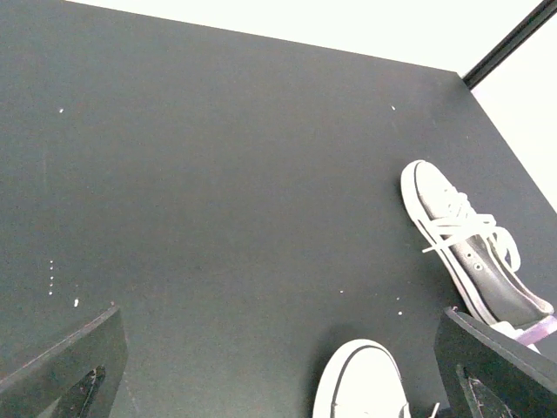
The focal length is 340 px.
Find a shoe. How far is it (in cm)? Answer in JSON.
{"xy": [476, 250], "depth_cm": 43.3}
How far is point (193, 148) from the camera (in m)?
0.397
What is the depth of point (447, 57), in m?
0.778
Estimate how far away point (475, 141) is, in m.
0.685
